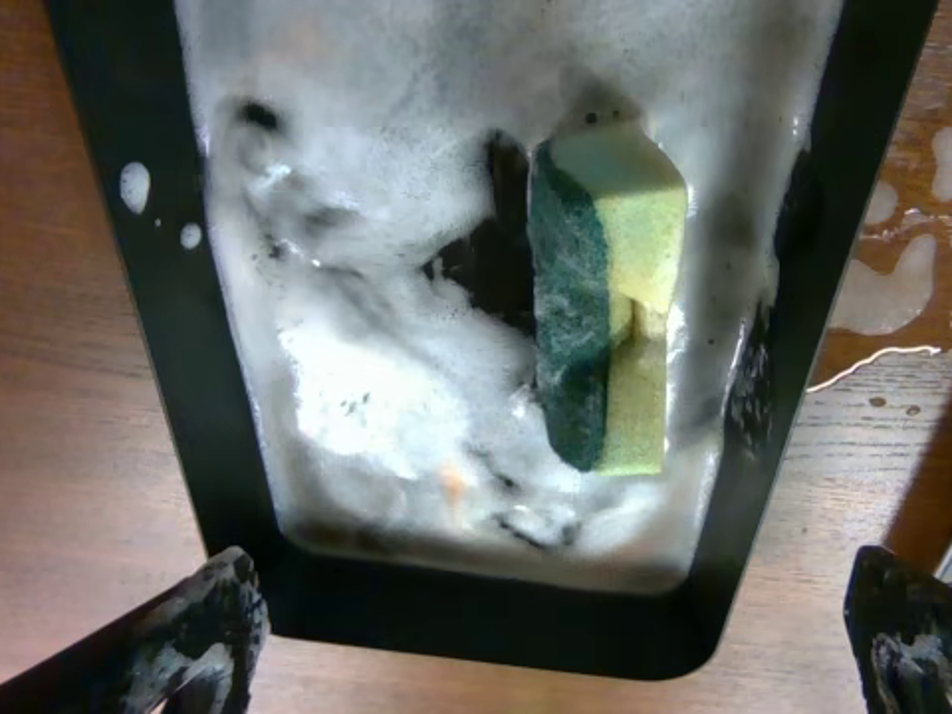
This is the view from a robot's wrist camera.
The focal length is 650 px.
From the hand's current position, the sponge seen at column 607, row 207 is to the right.
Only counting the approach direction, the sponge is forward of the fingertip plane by three inches.
